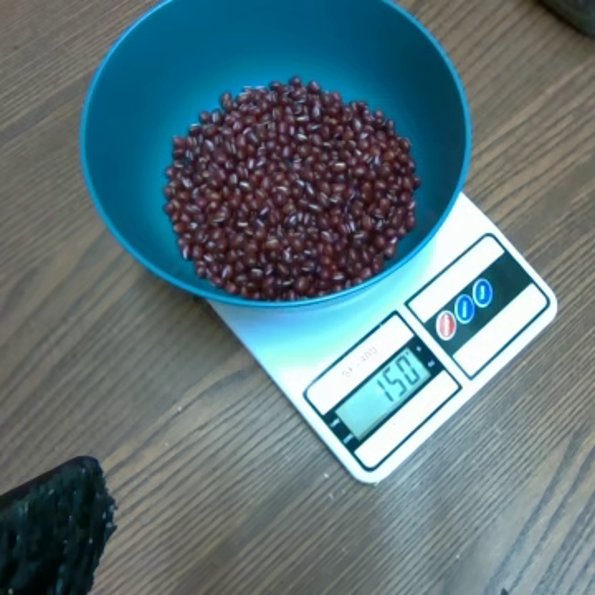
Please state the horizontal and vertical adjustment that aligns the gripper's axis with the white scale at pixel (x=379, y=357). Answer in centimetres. right by 0.4 cm / down by 8.3 cm
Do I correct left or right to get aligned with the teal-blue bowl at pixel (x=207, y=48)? left
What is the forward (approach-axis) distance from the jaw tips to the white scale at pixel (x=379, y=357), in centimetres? around 17.5 cm
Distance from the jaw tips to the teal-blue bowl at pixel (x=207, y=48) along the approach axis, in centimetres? around 23.0 cm
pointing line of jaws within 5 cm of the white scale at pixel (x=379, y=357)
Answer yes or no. no
